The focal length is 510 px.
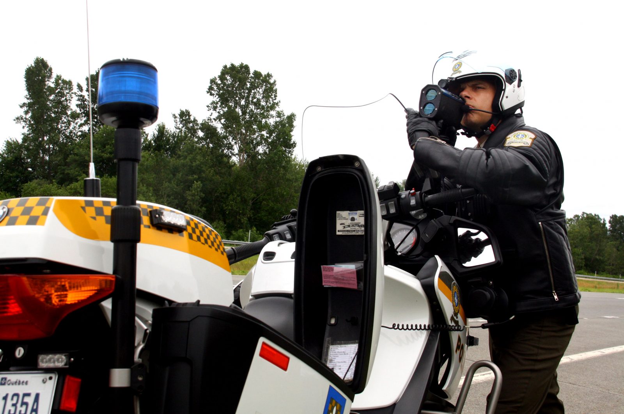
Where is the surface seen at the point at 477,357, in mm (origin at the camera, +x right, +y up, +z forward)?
(1836, -1667, 5656)

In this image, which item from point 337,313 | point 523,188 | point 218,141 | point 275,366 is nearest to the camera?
point 275,366

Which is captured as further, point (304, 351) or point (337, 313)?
point (337, 313)

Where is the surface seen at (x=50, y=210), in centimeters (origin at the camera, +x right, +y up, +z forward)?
(-64, -1, 124)

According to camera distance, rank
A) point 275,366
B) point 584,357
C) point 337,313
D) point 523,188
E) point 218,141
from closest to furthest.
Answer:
1. point 275,366
2. point 337,313
3. point 523,188
4. point 584,357
5. point 218,141

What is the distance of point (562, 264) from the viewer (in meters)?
2.44

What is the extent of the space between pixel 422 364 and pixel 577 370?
4341mm

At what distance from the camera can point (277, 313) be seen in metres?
2.09

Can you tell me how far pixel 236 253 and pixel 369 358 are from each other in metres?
0.73

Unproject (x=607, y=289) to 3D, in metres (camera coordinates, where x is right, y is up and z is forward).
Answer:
(18.34, -5.12, 31.58)

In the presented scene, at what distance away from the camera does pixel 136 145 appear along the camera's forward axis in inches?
49.5

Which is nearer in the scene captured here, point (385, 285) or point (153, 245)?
point (153, 245)

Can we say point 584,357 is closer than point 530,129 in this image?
No

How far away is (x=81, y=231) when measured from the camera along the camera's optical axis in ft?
4.09

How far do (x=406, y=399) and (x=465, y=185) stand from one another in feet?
3.24

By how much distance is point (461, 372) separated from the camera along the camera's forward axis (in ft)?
8.23

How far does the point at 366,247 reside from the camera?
1.70 metres

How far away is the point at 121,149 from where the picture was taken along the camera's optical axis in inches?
48.9

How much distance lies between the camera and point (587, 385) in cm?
500

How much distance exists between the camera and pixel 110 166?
267 centimetres

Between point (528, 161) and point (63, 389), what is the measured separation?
6.56ft

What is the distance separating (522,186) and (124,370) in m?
1.83

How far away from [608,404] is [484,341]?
2.50 m
